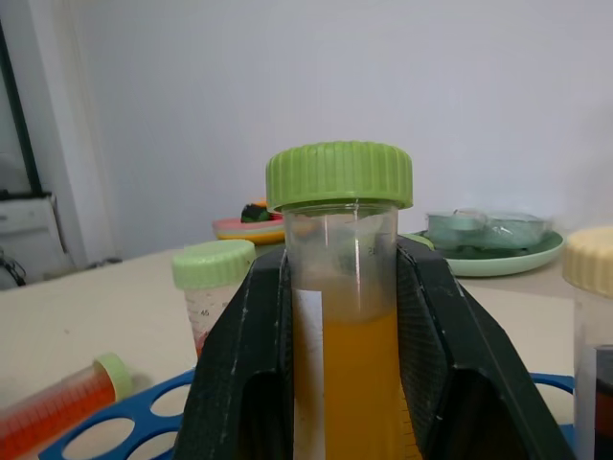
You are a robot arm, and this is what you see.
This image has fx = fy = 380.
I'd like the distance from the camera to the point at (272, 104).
76.8cm

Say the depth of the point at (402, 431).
8.2cm

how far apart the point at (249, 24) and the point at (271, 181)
80.2cm

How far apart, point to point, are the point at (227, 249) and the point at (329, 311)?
8.6cm

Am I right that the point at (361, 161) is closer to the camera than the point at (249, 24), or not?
yes

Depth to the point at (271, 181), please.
8.4cm

